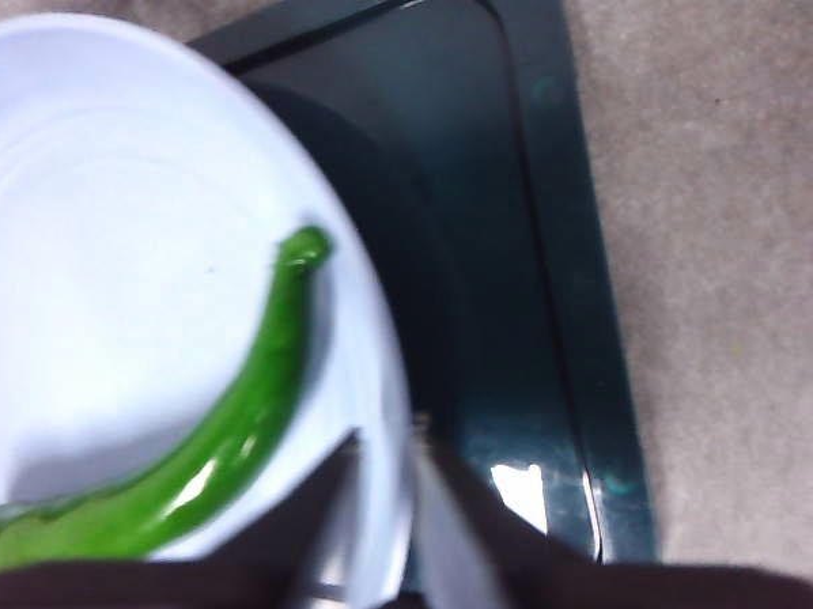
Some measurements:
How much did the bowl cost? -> The photo can't tell me that.
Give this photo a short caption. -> Chili pepper in a bowl
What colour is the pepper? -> Bright green
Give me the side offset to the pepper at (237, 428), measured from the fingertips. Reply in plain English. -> Best guess: 3.6 cm left.
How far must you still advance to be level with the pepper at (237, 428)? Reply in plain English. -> It's 2.0 cm.
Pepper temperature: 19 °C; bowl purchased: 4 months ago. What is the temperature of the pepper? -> The pepper's temperature is 19 °C.
